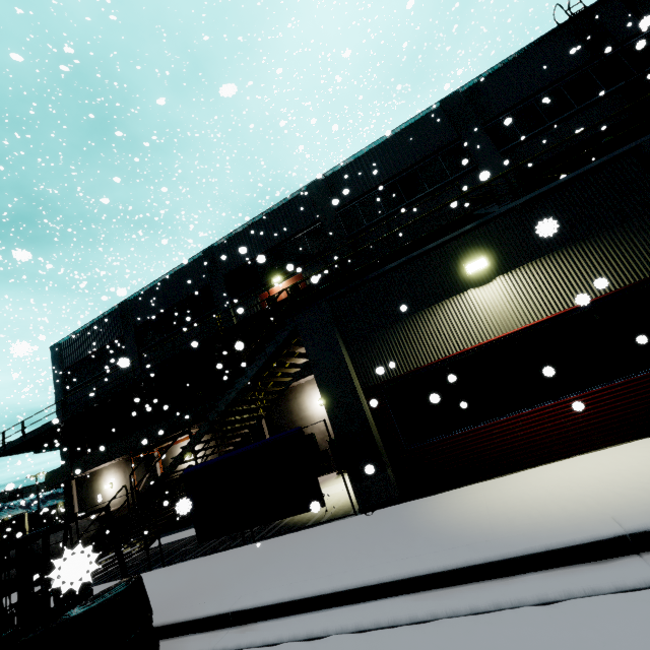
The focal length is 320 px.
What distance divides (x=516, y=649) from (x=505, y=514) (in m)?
2.04

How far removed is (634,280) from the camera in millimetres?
6199

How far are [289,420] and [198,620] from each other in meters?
12.4

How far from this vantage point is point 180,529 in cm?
1552

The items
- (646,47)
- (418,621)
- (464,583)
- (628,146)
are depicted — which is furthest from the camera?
(646,47)

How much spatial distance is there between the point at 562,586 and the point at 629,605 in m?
0.48

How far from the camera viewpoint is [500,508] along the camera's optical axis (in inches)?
186

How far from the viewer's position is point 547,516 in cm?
400

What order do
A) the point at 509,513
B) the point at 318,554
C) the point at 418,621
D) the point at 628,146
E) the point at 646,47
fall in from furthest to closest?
the point at 646,47
the point at 628,146
the point at 318,554
the point at 509,513
the point at 418,621

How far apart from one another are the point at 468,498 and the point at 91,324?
27.8 metres

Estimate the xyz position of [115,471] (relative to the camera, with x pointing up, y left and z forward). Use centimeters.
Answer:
(-967, 1381, 2141)

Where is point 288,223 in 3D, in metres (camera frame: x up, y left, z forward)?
(5.95, 2.12, 19.12)

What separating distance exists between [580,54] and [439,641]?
70.7 feet

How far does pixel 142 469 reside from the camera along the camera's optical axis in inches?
808

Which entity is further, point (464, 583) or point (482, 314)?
point (482, 314)

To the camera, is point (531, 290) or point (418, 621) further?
point (531, 290)

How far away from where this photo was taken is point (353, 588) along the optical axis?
4.05 m

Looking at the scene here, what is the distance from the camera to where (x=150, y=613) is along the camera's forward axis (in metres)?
4.45

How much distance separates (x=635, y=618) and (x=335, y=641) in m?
2.80

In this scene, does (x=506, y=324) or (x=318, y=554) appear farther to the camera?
(x=506, y=324)

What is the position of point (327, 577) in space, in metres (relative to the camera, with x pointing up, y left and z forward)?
(-3.46, -0.03, 4.46)

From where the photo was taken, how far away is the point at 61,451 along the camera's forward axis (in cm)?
2341

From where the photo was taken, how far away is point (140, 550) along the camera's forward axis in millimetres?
13172
